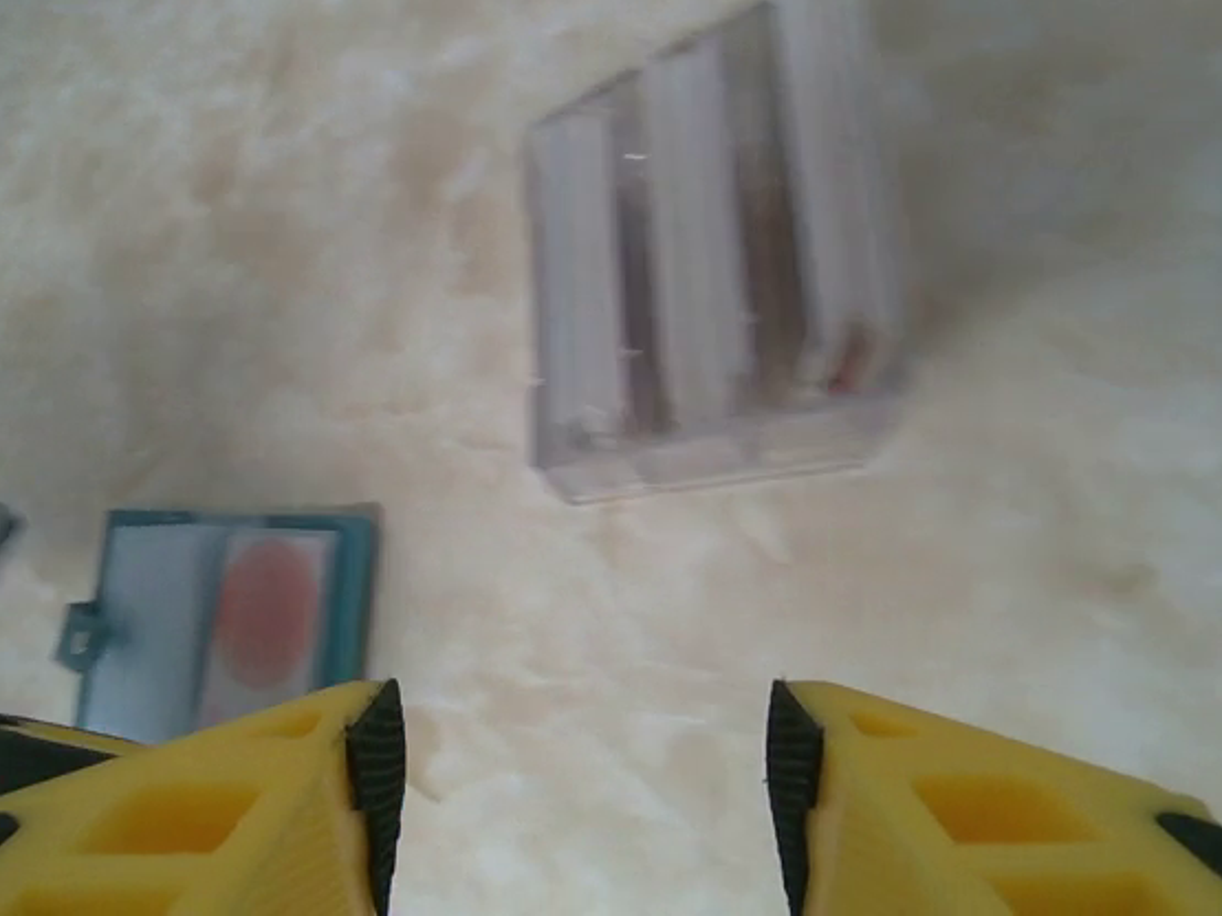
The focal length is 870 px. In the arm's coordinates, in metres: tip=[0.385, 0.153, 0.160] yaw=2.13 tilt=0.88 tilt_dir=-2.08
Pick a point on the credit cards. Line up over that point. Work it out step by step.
Credit cards: at (705, 256)
Going straight down, the gripper lands at: (884, 680)
Gap right in the picture ≈ -0.013 m
Gap up in the picture ≈ 0.091 m
Picture right, in the arm's axes = (cos(yaw), sin(yaw)) = (cos(2.13), sin(2.13)) = (-0.531, 0.848)
Picture up, in the arm's axes = (-sin(yaw), cos(yaw)) = (-0.848, -0.531)
Move = gap right · picture right + gap up · picture up = -0.013 · (-0.531, 0.848) + 0.091 · (-0.848, -0.531) = (-0.070, -0.059) m
Goal = tip + move = (0.385, 0.153) + (-0.070, -0.059) = (0.315, 0.094) m
Distance to move = √((-0.070)² + (-0.059)²) = 0.092 m
Lined up already (within 0.02 m)? 0.092 ≥ 0.02, so no
